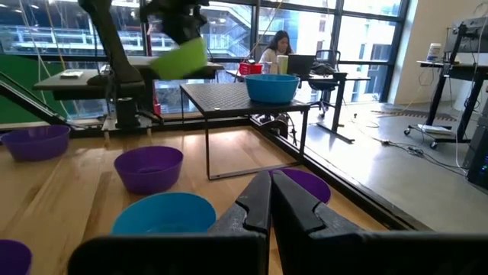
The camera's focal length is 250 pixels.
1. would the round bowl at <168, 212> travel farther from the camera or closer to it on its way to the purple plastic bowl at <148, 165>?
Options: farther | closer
farther
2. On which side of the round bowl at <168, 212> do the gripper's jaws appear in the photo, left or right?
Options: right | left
right
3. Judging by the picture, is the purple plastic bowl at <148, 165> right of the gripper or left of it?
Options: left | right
left
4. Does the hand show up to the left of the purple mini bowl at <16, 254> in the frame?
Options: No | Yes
No
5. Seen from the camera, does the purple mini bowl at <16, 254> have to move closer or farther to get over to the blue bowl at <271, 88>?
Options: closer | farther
farther
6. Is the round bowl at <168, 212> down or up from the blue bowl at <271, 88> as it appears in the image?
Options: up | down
down
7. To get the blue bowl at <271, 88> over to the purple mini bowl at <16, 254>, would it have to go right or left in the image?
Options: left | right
left
